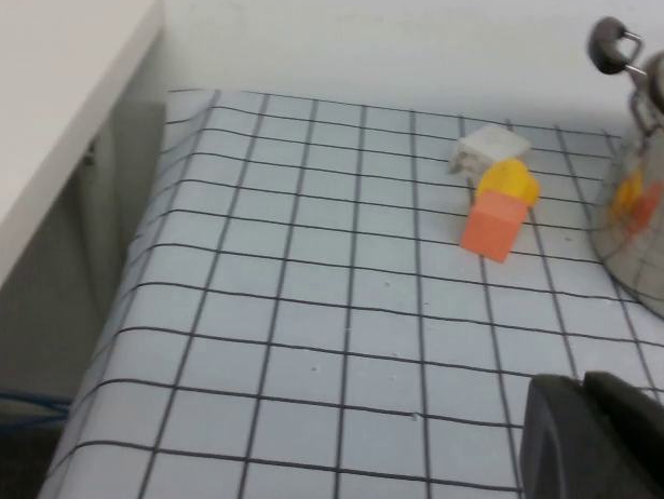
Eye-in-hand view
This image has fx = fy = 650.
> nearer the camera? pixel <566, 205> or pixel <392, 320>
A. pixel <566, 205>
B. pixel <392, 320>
B.
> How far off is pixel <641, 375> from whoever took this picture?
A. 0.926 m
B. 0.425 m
B.
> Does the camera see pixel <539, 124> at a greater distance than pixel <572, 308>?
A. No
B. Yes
B.
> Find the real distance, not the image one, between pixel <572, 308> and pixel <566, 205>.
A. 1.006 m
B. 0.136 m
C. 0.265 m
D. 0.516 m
B.
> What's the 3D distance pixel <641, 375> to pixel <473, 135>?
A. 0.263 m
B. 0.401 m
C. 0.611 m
A.
